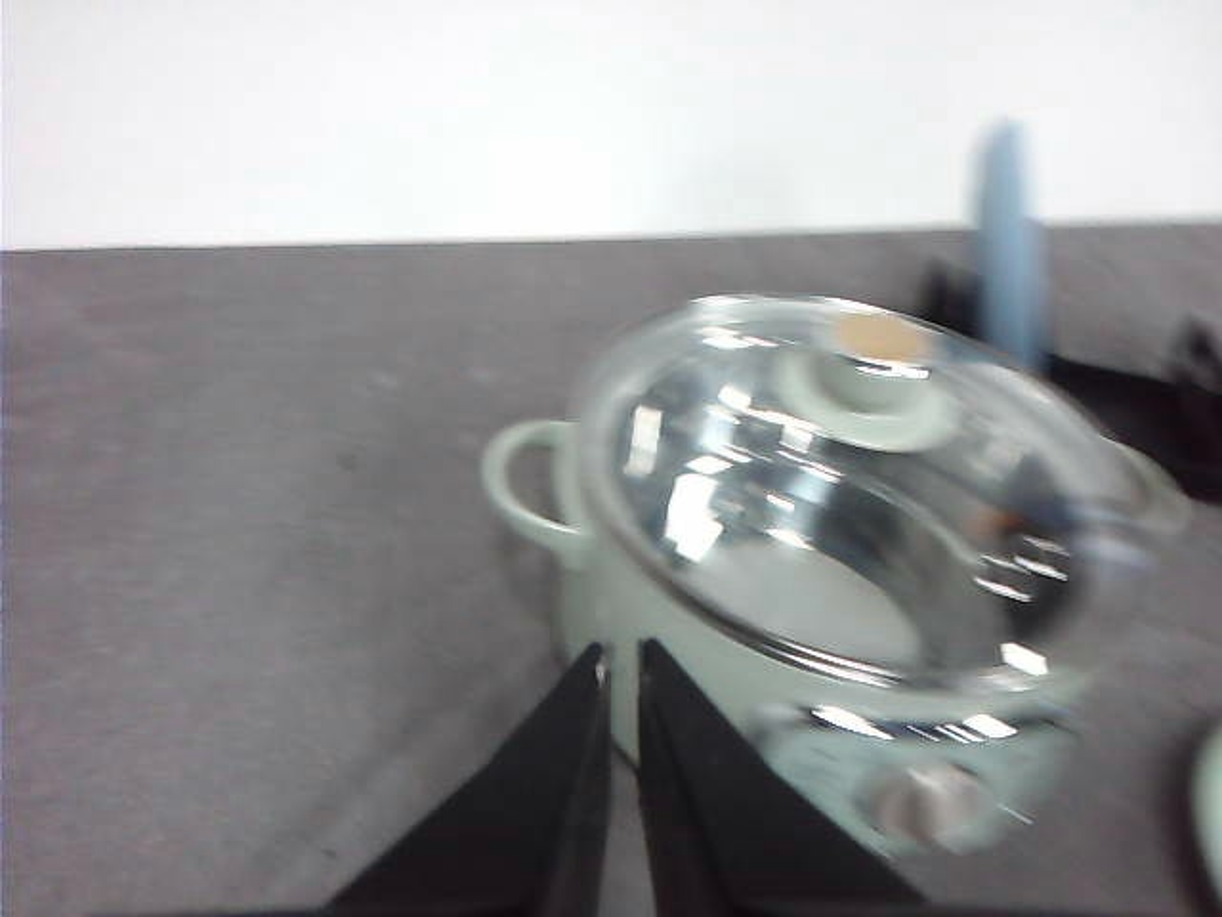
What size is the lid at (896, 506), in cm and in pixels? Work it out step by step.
Physical span ≈ 23.9 cm
Endpoints: (579, 400), (1133, 585)
Apparent span = √((1133 − 579)² + (585 − 400)²) = 584 px
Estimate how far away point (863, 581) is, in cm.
48.9
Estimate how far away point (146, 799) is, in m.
0.377
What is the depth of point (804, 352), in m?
0.374
